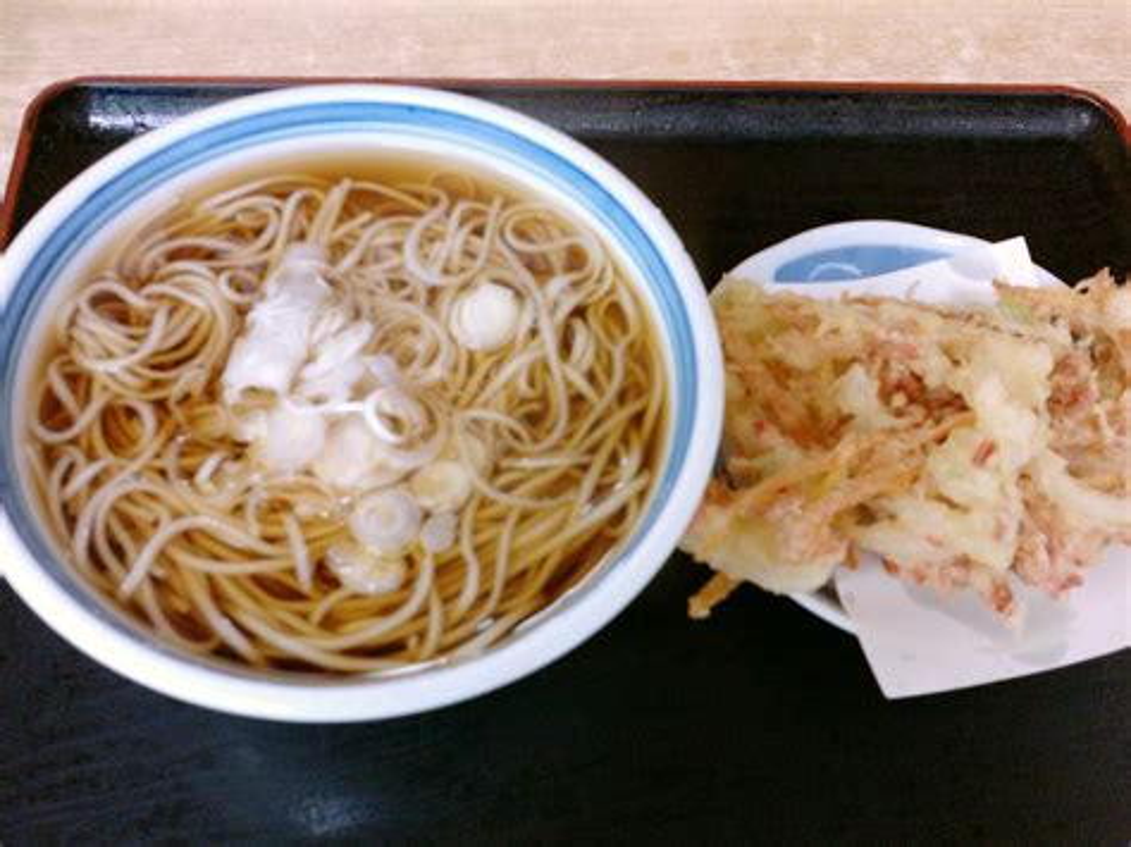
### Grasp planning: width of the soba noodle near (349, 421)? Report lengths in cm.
16.5 centimeters

